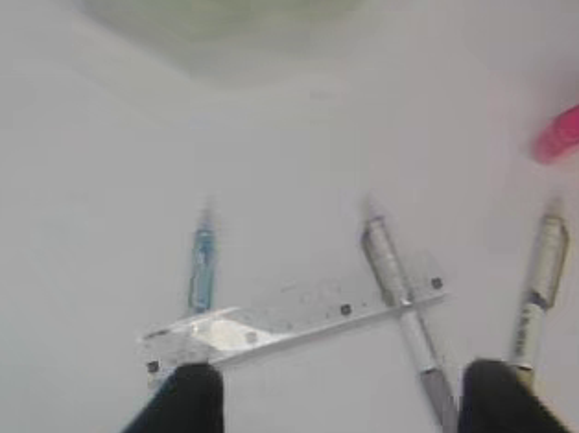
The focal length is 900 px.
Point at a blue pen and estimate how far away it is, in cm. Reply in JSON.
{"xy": [203, 238], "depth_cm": 46.8}
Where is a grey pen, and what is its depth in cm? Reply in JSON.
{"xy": [375, 242], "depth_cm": 47.6}
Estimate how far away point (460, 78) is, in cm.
51.4
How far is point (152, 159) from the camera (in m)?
0.487
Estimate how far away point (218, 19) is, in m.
0.510
